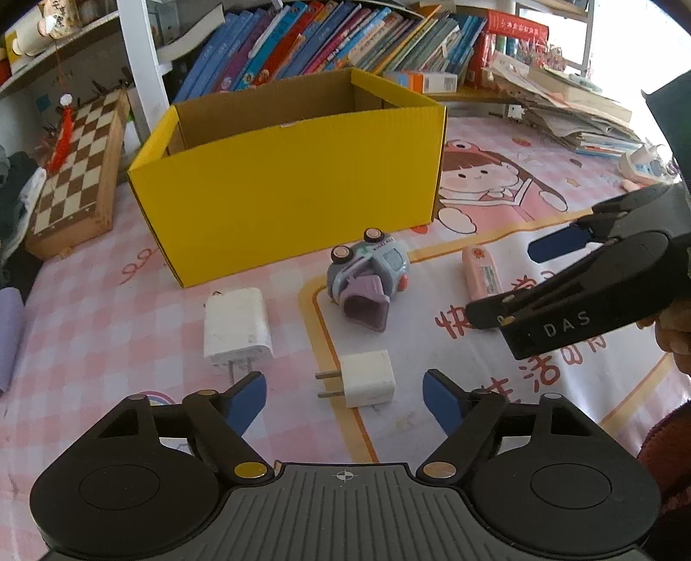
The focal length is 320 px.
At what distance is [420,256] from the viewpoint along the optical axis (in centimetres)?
27.0

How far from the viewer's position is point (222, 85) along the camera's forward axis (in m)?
0.446

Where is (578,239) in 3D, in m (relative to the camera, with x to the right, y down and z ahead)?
(0.162, -0.041, 0.181)

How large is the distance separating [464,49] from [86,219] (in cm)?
74.5

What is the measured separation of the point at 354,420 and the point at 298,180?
16.7 cm

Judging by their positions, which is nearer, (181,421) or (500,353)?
(181,421)

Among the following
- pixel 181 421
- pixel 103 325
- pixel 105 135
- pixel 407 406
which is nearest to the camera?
pixel 181 421

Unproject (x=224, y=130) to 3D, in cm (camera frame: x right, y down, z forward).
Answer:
(-15.4, -21.2, 34.7)

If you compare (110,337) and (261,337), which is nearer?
(261,337)

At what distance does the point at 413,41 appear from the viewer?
47.2 centimetres

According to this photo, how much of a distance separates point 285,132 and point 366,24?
0.459 meters

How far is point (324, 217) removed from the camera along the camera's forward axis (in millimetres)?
253

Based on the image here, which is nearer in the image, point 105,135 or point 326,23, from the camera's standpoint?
point 105,135

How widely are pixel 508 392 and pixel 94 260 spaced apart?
43.5 centimetres

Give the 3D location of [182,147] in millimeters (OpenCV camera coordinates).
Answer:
(-204, -188, 333)

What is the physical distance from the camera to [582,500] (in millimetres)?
41

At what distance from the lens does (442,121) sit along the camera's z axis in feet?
0.719

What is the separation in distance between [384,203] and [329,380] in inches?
6.00

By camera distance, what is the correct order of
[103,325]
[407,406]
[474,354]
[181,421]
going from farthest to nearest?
[103,325] → [474,354] → [407,406] → [181,421]

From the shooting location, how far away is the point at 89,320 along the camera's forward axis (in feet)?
0.783

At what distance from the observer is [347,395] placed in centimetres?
17.1

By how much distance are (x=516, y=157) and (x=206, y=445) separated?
0.521m

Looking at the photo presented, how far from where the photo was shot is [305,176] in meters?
0.220
